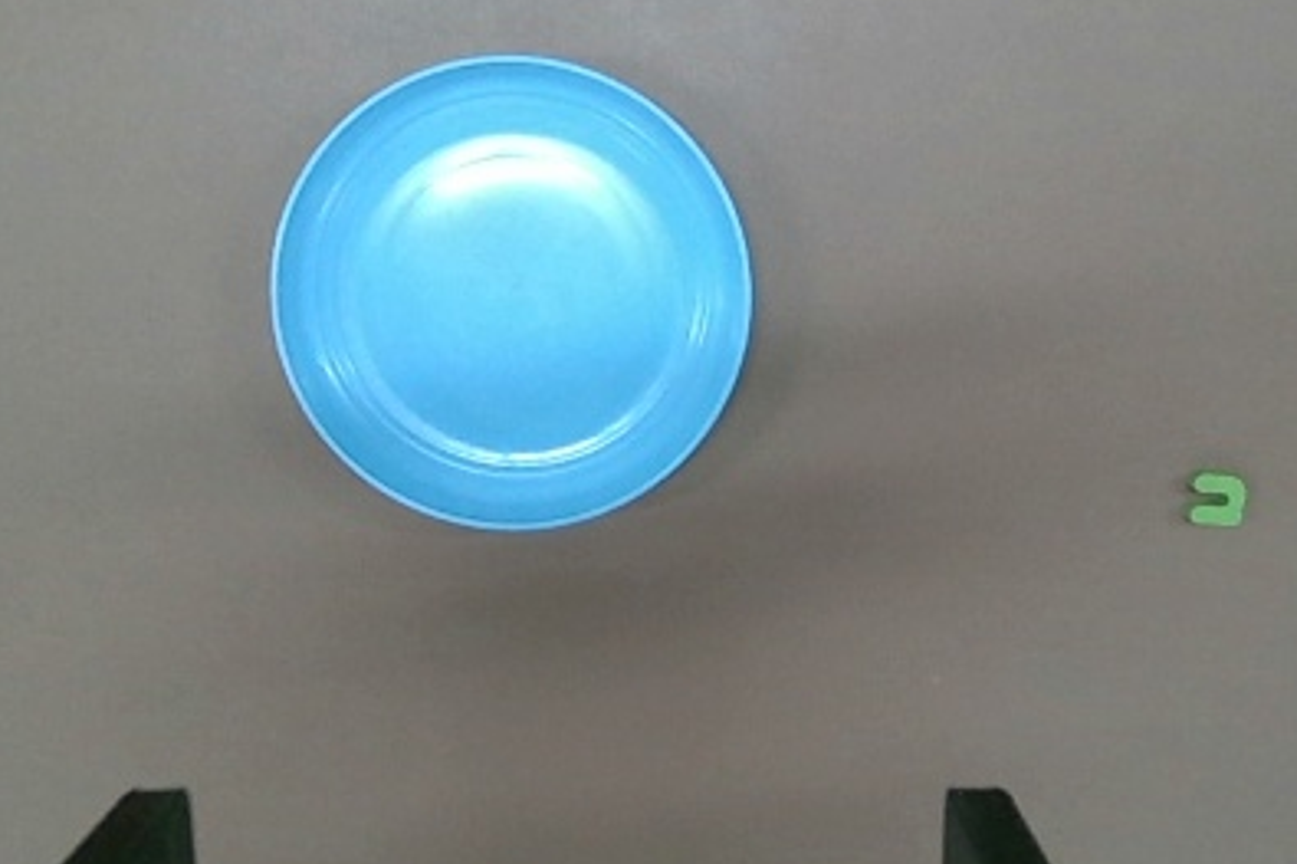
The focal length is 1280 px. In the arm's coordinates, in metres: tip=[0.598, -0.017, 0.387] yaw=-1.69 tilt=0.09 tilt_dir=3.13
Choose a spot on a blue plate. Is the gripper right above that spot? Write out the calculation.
Blue plate: pixel (507, 264)
Spot straight below the gripper: (620, 318)
Offset right in the image ≈ -0.048 m
Offset up in the image ≈ 0.023 m
Image right, in the arm's axes = (cos(yaw), sin(yaw)) = (cos(-1.69), sin(-1.69)) = (-0.119, -0.993)
Image up, in the arm's axes = (-sin(yaw), cos(yaw)) = (0.993, -0.119)
Move = offset right · image right + offset up · image up = -0.048 · (-0.119, -0.993) + 0.023 · (0.993, -0.119) = (0.029, 0.045) m
Goal = tip + move = (0.598, -0.017) + (0.029, 0.045) = (0.627, 0.028) m
Distance to move = √(0.029² + 0.045²) = 0.054 m
Lined up (within 0.02 m)? 0.054 ≥ 0.02, so no
